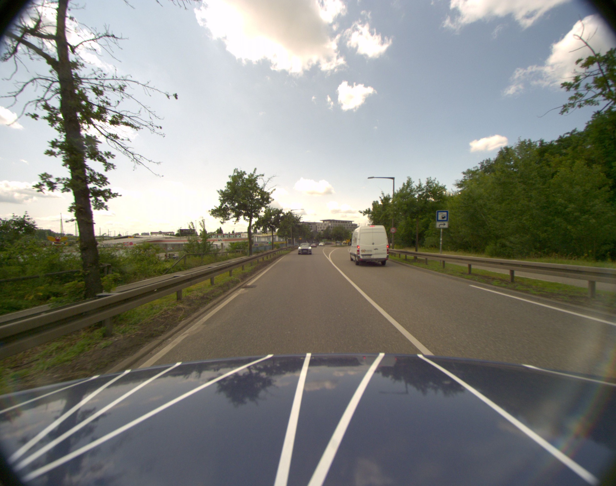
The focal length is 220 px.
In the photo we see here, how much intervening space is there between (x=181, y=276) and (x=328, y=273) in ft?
24.9

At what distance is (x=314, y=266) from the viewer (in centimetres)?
1496

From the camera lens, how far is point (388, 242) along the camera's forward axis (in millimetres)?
11908

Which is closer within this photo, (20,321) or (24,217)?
(20,321)

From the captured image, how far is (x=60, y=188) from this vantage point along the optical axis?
3592 mm

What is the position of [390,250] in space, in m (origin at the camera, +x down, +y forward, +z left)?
(0.25, 11.94, -4.46)

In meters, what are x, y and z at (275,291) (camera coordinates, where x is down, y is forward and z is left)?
(1.62, 7.53, 1.18)

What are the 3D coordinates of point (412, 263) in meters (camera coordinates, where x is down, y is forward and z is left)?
(1.24, 15.01, -7.15)

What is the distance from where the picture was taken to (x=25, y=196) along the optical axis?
3278mm

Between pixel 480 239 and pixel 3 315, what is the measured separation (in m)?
24.3

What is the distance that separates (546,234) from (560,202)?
2.30m

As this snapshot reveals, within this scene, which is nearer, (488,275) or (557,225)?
(488,275)

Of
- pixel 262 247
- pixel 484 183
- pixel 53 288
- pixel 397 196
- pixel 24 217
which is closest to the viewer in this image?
pixel 53 288

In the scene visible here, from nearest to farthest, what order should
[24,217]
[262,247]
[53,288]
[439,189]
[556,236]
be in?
1. [53,288]
2. [24,217]
3. [556,236]
4. [439,189]
5. [262,247]

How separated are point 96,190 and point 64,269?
5.54m

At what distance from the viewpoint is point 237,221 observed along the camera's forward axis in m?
15.5

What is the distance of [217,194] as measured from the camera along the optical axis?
14172 mm

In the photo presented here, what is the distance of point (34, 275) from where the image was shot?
5.86m

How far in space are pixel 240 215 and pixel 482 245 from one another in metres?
20.6

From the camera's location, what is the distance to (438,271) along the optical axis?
10846 millimetres

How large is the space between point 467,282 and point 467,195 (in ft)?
42.4

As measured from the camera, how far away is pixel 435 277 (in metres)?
9.83

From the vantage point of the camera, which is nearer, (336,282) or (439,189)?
(336,282)
